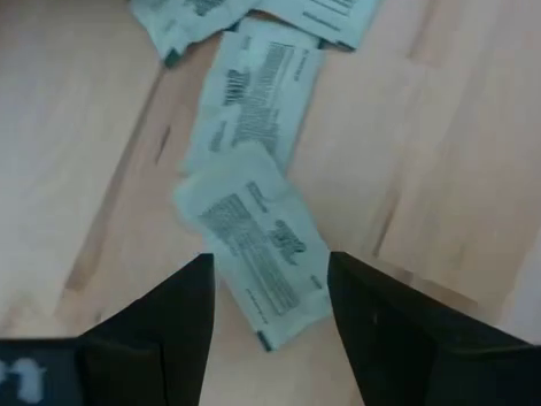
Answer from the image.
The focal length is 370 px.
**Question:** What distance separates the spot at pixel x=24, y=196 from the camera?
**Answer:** Roughly 13.0 centimetres

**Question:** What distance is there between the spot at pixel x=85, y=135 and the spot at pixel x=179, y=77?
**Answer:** Roughly 4.0 centimetres

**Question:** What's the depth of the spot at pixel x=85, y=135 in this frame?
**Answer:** Roughly 12.9 centimetres

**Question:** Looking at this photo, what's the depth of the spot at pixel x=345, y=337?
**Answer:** Roughly 9.4 centimetres

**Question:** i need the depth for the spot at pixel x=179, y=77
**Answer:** Roughly 12.7 centimetres

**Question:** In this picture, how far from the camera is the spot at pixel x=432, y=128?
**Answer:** Roughly 11.7 centimetres

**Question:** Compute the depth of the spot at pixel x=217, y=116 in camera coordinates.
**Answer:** Roughly 12.3 centimetres

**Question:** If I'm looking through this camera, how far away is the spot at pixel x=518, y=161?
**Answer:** Roughly 11.4 centimetres

